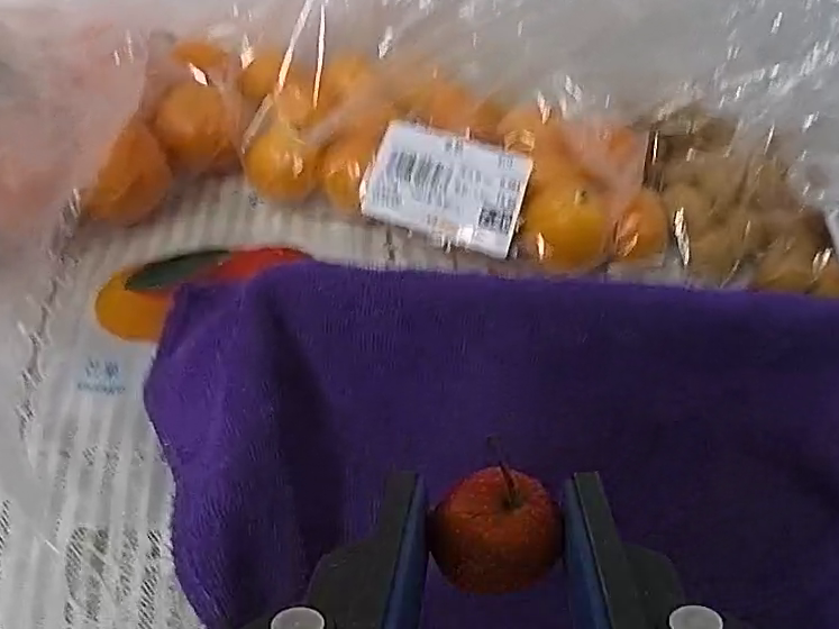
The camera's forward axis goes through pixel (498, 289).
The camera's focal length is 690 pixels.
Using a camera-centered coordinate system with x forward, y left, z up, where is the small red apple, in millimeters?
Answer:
[110, 0, -36]
